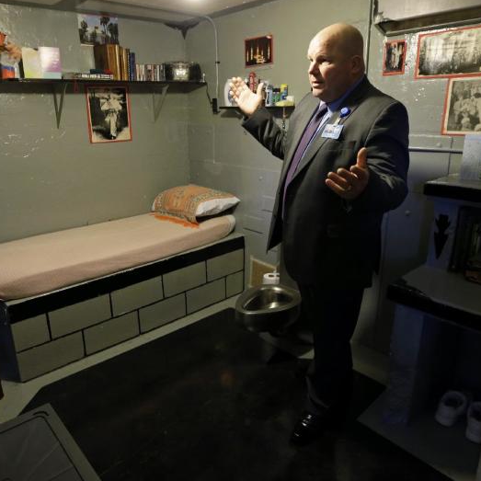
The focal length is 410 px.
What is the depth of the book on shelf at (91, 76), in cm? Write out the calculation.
Opposite edges: (62, 76), (113, 77)
True size ≈ 35.6 cm
Size in the image = sqrt((113 - 62)^2 + (77 - 76)^2) = 51 px
Depth = focal length * true size / size in the image = 410 * 35.6 / 51 = 286.2 cm
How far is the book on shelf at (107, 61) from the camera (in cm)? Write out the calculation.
Opposite edges: (114, 44), (114, 78)
True size ≈ 25.9 cm
Size in the image = 78 - 44 = 34 px
Depth = focal length * true size / size in the image = 410 * 25.9 / 34 = 312.3 cm
